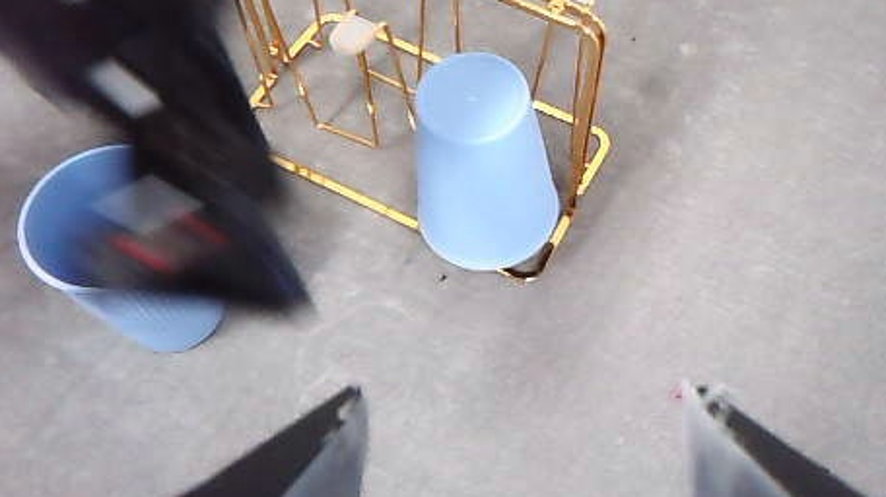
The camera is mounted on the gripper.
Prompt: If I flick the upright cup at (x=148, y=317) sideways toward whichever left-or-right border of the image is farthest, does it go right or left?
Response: Right.

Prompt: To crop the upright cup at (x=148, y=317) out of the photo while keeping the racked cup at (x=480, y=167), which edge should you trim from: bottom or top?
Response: Bottom.

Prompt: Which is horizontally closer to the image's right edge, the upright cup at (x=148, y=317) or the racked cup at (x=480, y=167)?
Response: The racked cup.

